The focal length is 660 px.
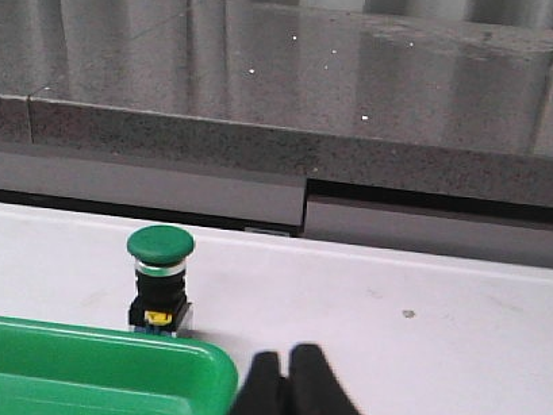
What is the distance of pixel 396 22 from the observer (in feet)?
3.119

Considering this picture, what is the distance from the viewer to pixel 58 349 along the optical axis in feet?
1.238

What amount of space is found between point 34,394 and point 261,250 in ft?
0.704

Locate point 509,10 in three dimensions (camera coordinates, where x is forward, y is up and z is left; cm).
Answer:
(100.7, 29.6, -34.9)

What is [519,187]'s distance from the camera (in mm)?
505

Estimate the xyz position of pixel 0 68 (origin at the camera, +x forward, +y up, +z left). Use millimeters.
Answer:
(588, 121, 241)

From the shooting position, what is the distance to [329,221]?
0.555m

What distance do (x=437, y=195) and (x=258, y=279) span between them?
162mm

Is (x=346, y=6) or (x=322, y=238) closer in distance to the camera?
(x=322, y=238)

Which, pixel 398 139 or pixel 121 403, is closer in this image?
pixel 121 403

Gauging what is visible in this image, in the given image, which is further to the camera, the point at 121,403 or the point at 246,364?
the point at 246,364

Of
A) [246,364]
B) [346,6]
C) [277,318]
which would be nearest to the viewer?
[246,364]

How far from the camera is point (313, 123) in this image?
0.528 meters

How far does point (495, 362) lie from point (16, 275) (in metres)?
0.333

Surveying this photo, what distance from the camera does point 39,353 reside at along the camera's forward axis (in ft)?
1.241

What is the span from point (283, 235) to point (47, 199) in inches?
8.08

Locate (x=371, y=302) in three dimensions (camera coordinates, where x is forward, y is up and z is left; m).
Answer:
(0.478, -0.068, -0.068)

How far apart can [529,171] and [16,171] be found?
413 millimetres

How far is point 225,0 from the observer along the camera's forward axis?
0.984 metres

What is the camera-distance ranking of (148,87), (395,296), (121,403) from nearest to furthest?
(121,403)
(395,296)
(148,87)

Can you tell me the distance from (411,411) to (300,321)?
0.333 ft

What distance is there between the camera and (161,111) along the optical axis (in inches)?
20.67

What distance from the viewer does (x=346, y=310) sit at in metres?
0.467
